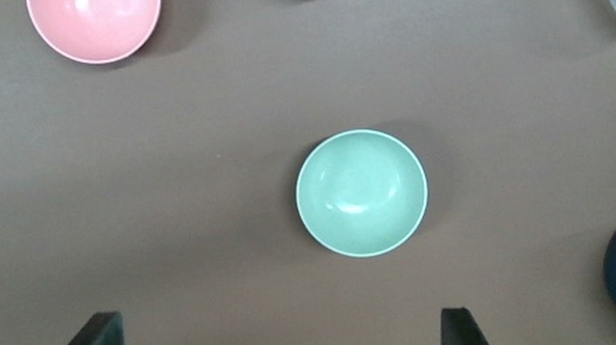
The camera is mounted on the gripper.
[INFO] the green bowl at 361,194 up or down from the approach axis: down
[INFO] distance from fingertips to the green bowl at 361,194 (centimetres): 44.2
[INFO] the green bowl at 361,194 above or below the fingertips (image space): above
